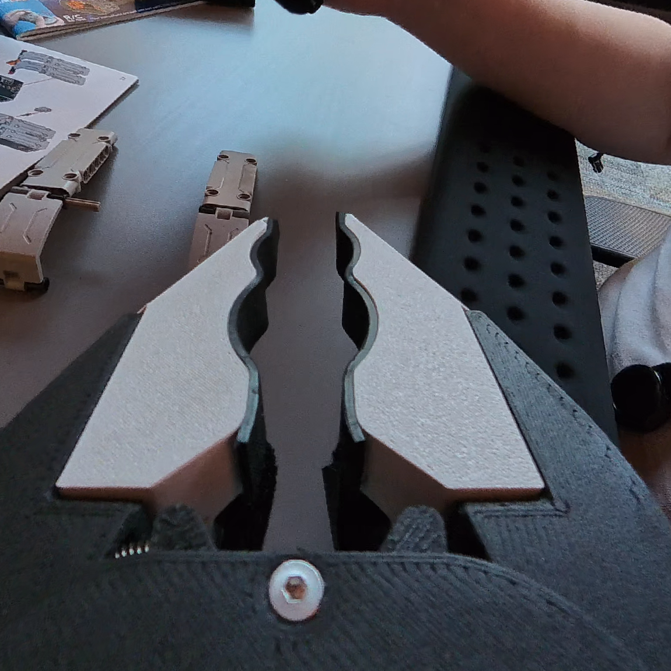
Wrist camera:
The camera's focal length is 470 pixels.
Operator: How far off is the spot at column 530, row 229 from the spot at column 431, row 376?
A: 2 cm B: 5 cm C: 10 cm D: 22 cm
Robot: D: 22 cm
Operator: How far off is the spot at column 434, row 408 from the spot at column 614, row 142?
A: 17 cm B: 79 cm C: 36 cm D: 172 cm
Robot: C: 36 cm
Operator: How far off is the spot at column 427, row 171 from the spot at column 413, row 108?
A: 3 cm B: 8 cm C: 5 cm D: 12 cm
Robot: B: 8 cm
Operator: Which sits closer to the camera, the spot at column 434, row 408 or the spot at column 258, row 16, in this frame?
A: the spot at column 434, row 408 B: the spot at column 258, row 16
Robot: A: the spot at column 434, row 408
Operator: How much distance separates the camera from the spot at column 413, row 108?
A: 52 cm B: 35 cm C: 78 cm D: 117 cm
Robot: B: 35 cm
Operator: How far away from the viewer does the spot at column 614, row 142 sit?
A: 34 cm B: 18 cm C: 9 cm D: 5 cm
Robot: A: 34 cm
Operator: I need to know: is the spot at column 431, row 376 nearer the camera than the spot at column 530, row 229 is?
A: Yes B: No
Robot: A: Yes
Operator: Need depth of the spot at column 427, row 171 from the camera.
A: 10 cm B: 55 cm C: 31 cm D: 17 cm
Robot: C: 31 cm
